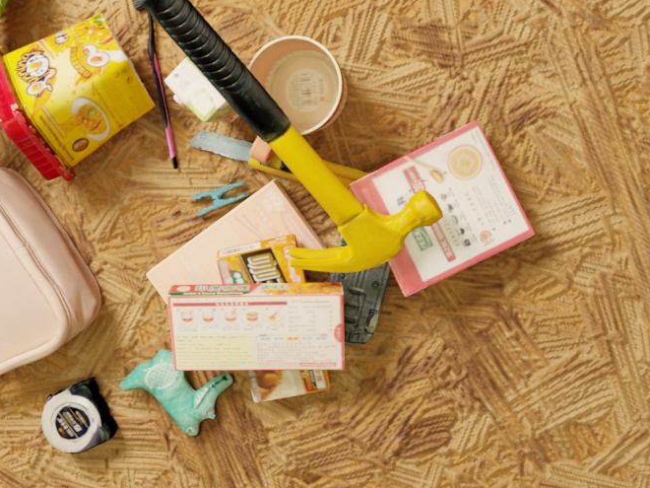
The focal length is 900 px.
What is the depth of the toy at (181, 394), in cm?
88.7
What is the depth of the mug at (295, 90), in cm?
80.4
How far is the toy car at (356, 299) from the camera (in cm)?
84.0
